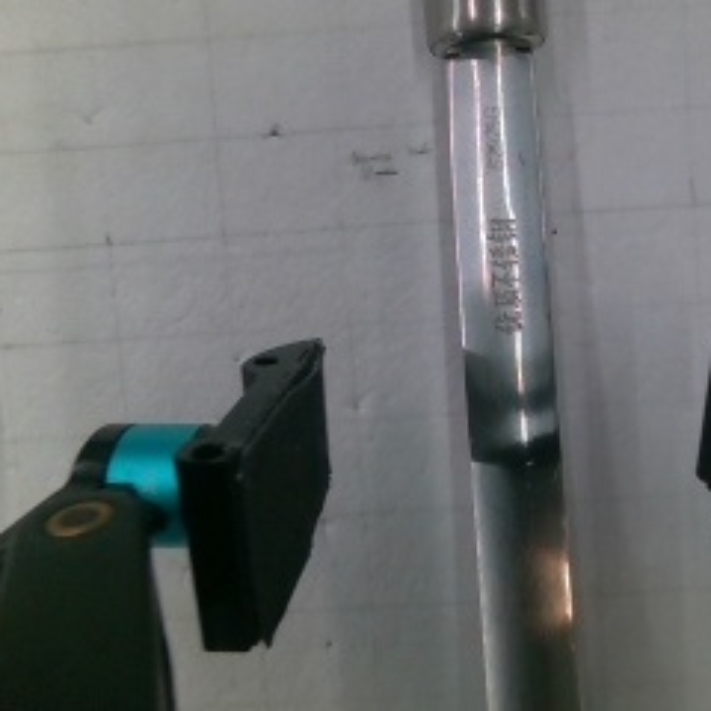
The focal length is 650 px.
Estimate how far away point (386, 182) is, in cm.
12.9
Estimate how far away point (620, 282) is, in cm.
13.0
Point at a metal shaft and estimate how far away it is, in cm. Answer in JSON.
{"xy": [493, 137], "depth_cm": 12.0}
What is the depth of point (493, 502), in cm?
12.2
